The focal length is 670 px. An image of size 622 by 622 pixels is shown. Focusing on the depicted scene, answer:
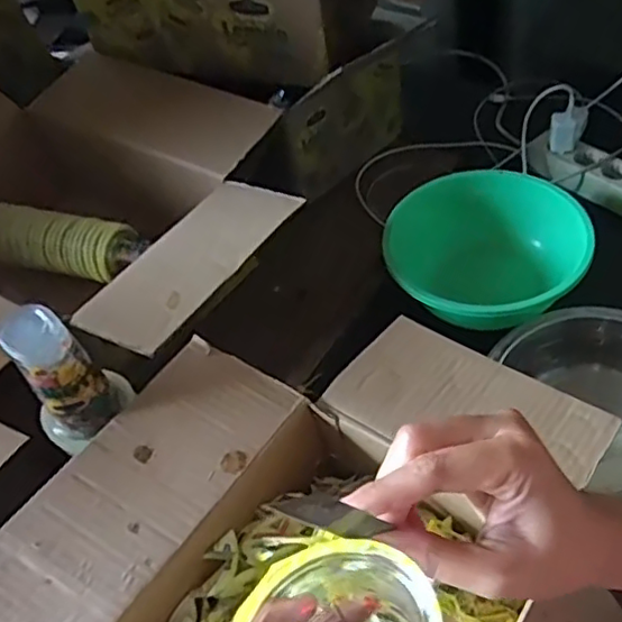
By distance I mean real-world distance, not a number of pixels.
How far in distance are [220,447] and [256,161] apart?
372 mm

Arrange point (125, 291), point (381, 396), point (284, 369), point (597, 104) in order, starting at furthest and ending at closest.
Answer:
point (597, 104)
point (284, 369)
point (125, 291)
point (381, 396)

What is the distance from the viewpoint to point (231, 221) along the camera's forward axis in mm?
724

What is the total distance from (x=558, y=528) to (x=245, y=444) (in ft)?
1.13

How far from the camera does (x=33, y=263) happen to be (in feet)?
2.92

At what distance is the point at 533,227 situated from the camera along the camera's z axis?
2.557 ft

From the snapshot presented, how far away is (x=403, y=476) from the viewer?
23.9 cm

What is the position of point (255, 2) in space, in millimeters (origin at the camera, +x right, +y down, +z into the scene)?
(-55, -351, 850)

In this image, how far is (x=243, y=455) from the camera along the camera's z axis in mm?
549

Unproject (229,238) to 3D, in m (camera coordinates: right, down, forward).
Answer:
(-0.075, -0.067, 0.704)

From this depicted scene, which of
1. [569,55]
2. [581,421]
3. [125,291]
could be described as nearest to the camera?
[581,421]

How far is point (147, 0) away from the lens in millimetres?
915

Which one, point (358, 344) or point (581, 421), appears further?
point (358, 344)

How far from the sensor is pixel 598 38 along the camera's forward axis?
3.765ft

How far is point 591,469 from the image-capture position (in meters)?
0.49

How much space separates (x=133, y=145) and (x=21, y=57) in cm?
34.5

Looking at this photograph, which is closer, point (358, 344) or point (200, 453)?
point (200, 453)

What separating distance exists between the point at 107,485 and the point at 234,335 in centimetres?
30.8

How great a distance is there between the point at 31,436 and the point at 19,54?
2.254 ft

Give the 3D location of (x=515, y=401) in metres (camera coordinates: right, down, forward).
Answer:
(0.177, 0.079, 0.555)

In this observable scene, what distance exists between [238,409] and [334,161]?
0.47 meters

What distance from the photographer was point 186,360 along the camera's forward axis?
23.75 inches
